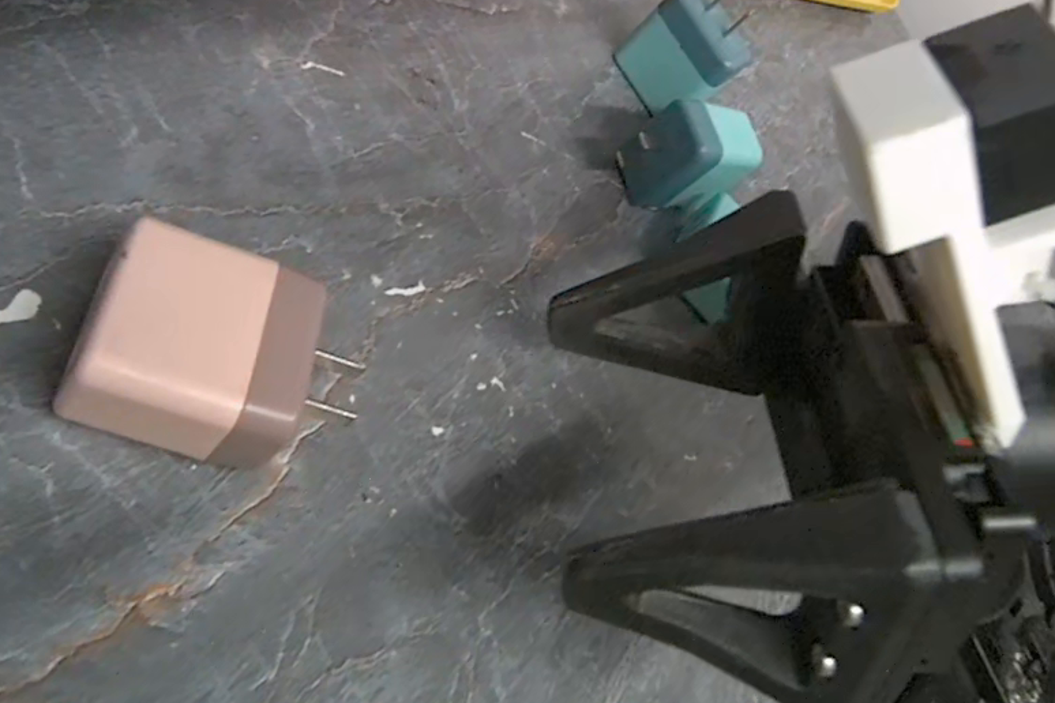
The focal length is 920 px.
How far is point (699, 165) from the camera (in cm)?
35.3
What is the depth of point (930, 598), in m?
0.190
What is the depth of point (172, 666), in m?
0.190
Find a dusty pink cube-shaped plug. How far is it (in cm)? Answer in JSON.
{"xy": [192, 364], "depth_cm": 19.4}
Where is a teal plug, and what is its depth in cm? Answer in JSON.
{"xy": [683, 57], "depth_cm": 39.2}
